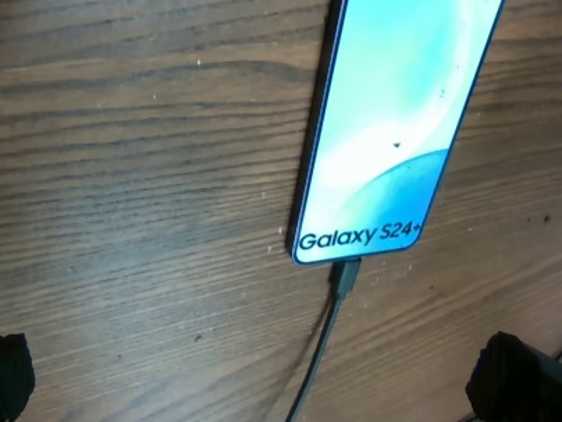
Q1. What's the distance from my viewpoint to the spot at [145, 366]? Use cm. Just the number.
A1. 21.8

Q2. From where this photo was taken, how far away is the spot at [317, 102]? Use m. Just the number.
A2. 0.180

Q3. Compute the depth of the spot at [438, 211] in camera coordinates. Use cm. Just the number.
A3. 25.5

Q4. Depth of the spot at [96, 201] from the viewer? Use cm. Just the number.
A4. 16.3

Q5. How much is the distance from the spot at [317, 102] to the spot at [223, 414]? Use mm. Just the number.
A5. 190

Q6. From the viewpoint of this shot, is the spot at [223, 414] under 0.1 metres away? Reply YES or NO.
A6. NO

